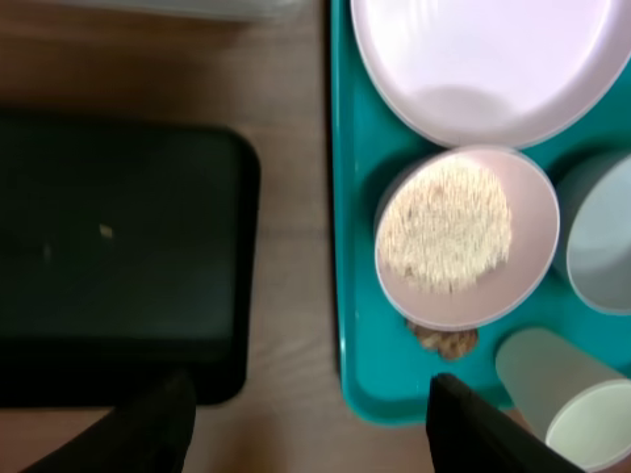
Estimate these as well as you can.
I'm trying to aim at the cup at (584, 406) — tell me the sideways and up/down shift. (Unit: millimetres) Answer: 179 right and 150 down
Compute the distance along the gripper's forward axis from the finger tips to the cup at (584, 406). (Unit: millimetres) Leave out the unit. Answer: 131
